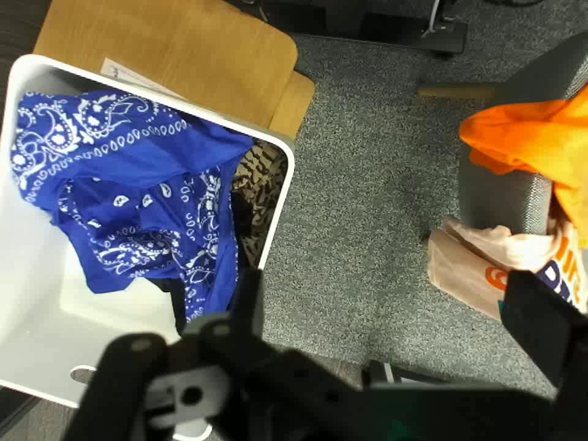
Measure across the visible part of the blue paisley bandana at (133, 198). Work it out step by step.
True span ~ 23.7 cm
Edges: (11, 163), (233, 228)
Span in the image = sqrt((233 - 11)**2 + (228 - 163)**2) = 231 px
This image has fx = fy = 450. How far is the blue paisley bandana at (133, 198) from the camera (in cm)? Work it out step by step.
Depth = focal length * true span / span in the image = 450 * 23.7 / 231 = 46.2 cm
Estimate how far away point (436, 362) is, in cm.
132.5
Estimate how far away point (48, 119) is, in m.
0.445
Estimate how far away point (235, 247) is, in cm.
49.8
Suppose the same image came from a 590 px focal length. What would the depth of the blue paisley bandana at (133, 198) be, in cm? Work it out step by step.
Depth = focal length * true span / span in the image = 590 * 23.7 / 231 = 60.5 cm
